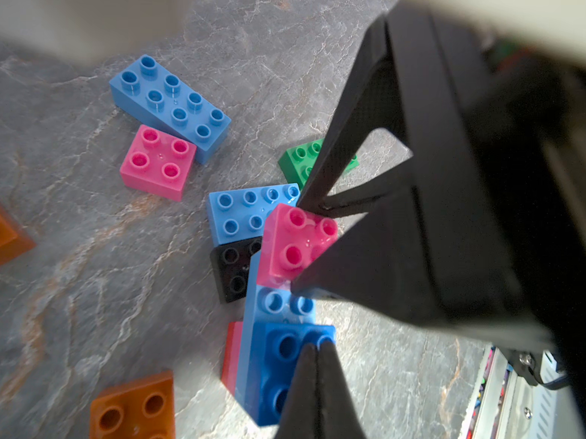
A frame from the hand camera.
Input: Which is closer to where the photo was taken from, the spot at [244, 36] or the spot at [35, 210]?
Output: In the depth comparison of the spot at [244, 36] and the spot at [35, 210], the closer one is the spot at [35, 210].
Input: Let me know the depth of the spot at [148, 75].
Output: The spot at [148, 75] is at a depth of 16.5cm.
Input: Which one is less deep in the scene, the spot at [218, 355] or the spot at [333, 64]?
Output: From the camera's viewpoint, the closer of the spot at [218, 355] and the spot at [333, 64] is the spot at [218, 355].
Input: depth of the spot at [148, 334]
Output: In this image, the depth of the spot at [148, 334] is roughly 14.9cm.
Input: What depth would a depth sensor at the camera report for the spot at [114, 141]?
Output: The distance between the lens and the spot at [114, 141] is 16.7cm.
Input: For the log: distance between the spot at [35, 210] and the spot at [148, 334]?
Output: The vector from the spot at [35, 210] to the spot at [148, 334] has a length of 8.5cm.
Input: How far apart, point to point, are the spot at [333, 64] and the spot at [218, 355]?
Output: The Euclidean distance from the spot at [333, 64] to the spot at [218, 355] measures 27.9cm.
